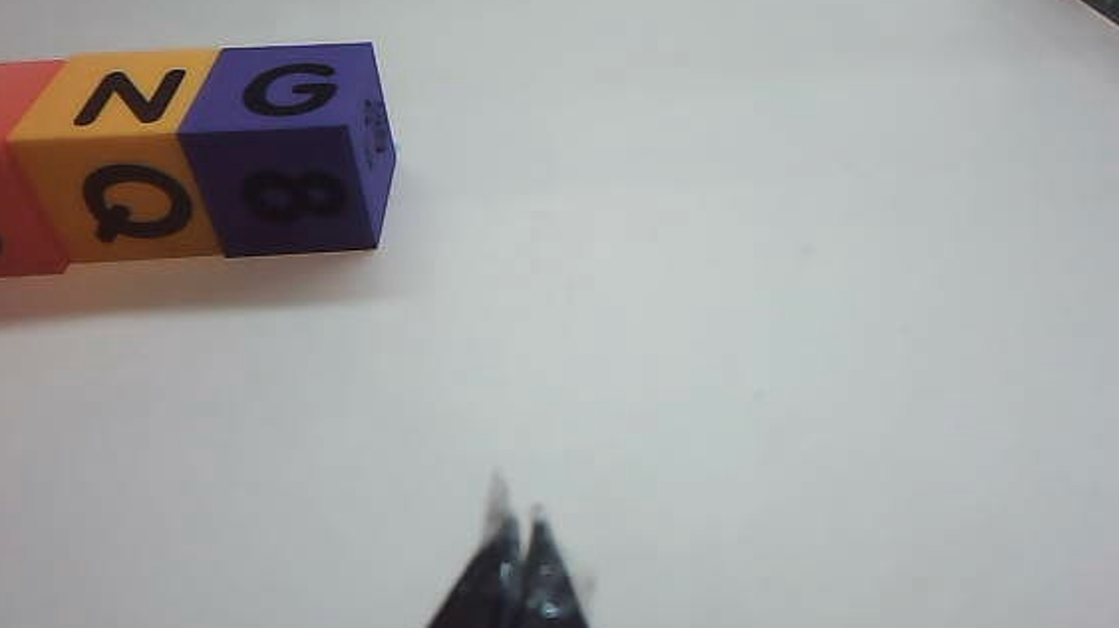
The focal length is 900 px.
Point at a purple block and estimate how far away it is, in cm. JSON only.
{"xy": [287, 130], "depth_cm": 27.0}
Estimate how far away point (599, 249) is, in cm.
30.1
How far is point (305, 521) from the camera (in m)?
0.22
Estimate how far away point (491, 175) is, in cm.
33.3
